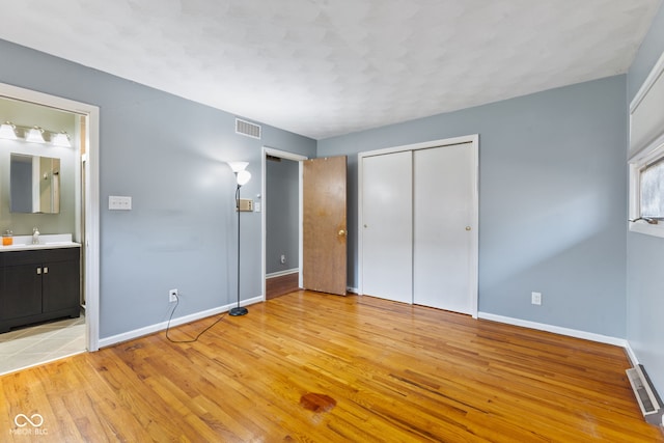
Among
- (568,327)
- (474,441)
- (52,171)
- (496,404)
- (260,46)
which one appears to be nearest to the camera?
(474,441)

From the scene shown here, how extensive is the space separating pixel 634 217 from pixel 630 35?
53.1 inches

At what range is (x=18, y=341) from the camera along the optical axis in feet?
8.49

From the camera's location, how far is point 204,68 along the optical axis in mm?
2406

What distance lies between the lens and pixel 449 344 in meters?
2.57

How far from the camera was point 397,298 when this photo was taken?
3.86 m

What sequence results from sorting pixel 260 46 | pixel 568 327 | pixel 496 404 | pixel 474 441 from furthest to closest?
pixel 568 327 → pixel 260 46 → pixel 496 404 → pixel 474 441

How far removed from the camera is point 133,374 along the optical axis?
2.08 meters

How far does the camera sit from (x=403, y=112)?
3.45 metres

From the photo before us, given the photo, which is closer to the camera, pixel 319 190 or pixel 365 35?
pixel 365 35

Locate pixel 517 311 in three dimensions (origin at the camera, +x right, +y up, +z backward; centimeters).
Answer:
(194, -94, -299)

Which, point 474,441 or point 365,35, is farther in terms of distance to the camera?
point 365,35

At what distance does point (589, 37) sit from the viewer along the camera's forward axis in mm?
1980

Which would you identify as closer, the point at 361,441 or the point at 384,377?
the point at 361,441

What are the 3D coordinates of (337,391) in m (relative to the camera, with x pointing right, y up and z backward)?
(0.04, -1.12, -1.88)

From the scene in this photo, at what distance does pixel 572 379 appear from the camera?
2014mm

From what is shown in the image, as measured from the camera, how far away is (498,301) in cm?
310

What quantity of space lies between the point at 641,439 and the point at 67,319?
485 cm

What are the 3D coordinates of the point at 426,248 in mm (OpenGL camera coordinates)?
(1210, -344, -3643)

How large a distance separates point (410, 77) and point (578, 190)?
188 centimetres

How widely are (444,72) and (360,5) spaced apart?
1119 mm

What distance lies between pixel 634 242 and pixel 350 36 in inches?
106

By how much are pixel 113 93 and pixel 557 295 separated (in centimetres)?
452
